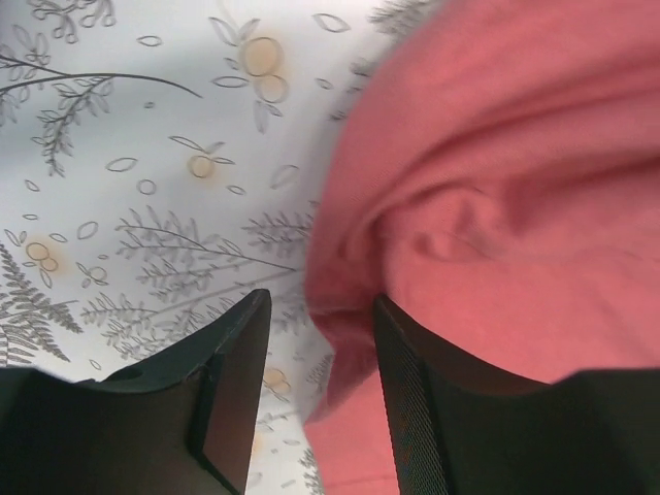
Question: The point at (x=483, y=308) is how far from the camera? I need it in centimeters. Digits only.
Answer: 15.7

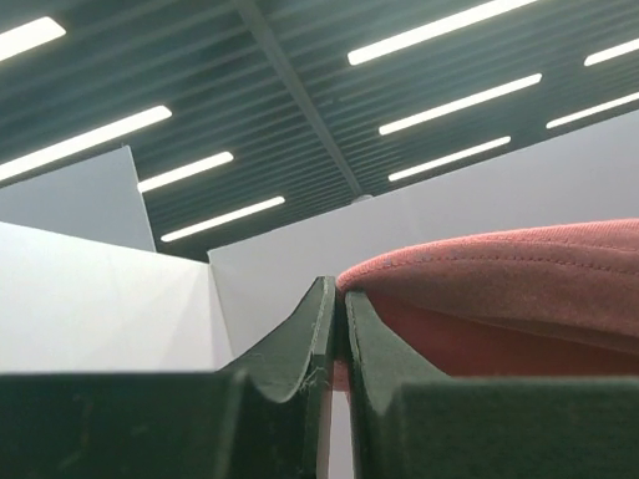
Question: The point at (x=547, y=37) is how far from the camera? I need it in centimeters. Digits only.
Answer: 285.2

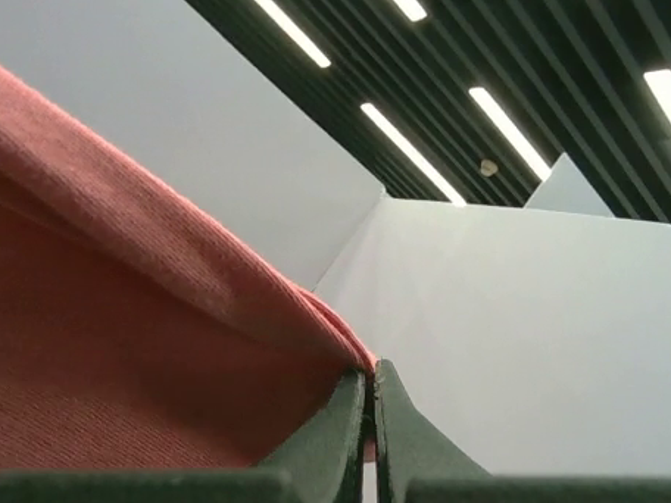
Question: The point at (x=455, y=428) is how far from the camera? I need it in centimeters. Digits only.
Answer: 47.5

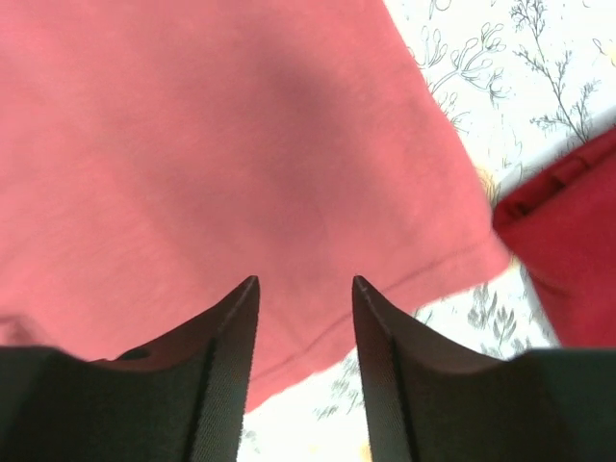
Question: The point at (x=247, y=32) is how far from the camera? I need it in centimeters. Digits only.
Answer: 14.8

